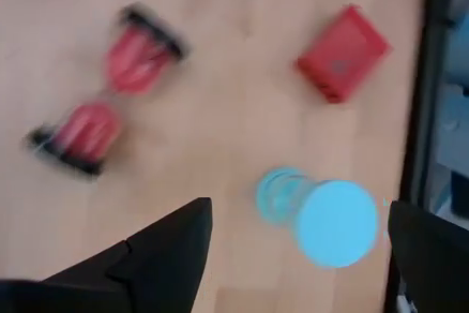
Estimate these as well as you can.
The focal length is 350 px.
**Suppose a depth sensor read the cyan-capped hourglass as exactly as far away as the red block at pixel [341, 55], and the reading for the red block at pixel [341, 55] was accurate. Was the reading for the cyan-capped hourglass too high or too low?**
too high

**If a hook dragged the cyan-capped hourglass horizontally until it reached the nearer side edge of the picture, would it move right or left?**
right

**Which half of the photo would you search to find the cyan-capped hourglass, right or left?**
right

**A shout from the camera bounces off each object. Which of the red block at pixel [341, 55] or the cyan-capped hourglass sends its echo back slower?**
the red block

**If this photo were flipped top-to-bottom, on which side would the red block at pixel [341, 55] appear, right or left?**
right

